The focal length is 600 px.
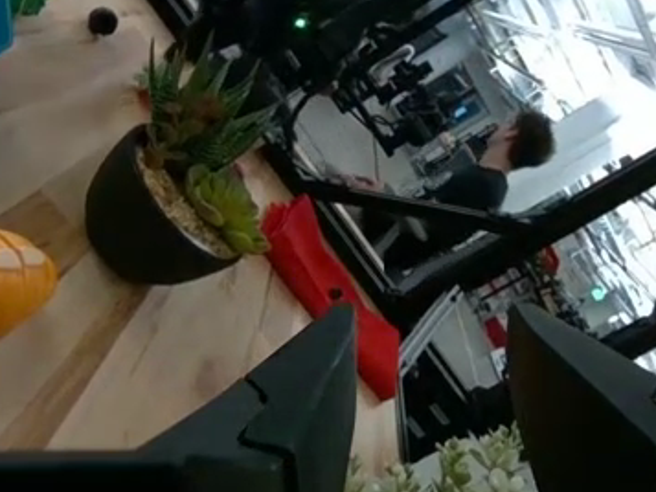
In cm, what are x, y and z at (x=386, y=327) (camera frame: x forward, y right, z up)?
(76.9, 7.8, -10.5)

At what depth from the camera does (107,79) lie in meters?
0.508

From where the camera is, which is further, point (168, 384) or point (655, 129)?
point (655, 129)

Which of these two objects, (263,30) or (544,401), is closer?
(544,401)

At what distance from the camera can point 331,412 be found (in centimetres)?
7.8

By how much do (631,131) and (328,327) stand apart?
467.5 centimetres

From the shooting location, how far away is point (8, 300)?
25.9 cm

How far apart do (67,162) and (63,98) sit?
0.210 feet

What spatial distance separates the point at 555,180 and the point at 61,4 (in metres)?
4.165

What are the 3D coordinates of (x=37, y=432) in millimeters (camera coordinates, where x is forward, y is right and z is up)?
(271, -124, -80)

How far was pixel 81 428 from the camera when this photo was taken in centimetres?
29.2

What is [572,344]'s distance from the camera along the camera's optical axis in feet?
0.275

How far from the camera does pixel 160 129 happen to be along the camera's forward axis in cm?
36.4

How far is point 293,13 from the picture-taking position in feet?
1.523

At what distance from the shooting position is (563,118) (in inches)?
166.14

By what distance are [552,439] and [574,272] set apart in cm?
461.4

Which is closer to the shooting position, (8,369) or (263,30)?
(8,369)
